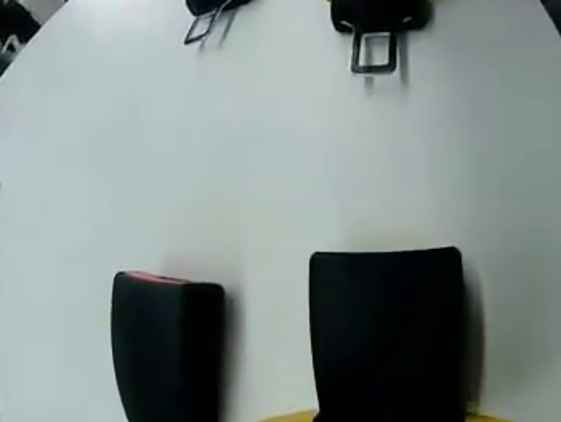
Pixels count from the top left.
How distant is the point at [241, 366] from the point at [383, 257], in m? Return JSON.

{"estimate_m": 0.087}

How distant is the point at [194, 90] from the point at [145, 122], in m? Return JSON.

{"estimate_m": 0.042}

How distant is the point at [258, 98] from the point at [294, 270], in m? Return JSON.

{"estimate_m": 0.095}

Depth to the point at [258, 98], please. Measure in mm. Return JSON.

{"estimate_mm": 180}

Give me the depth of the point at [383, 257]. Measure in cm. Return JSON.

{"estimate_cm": 10.1}

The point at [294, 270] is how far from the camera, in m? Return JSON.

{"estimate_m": 0.145}

